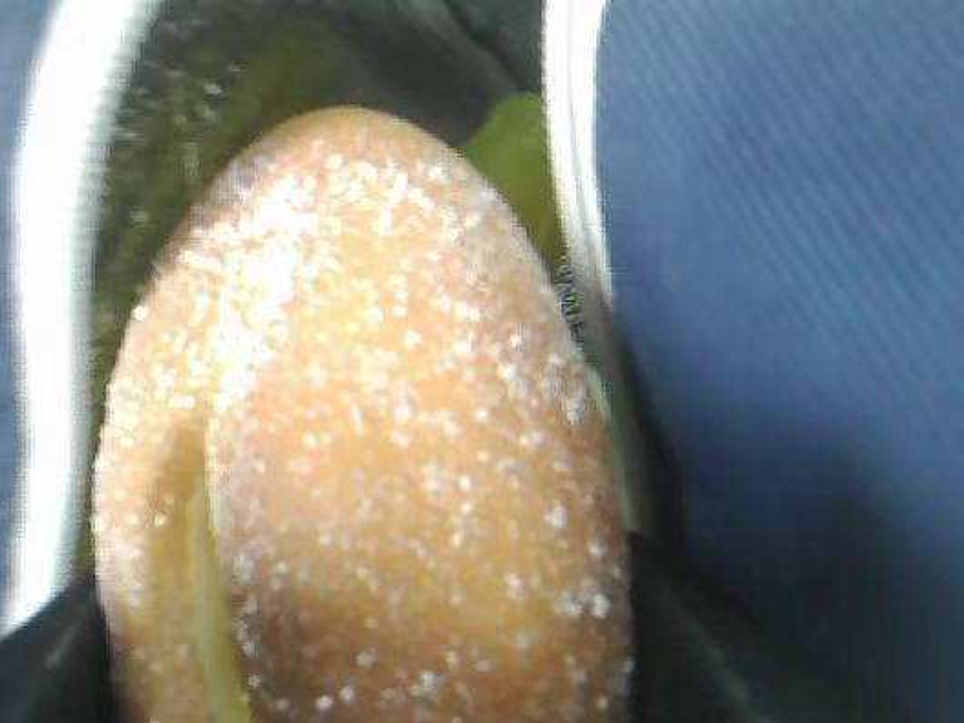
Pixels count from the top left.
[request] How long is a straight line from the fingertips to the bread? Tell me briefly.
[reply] roughly 4.3 centimeters
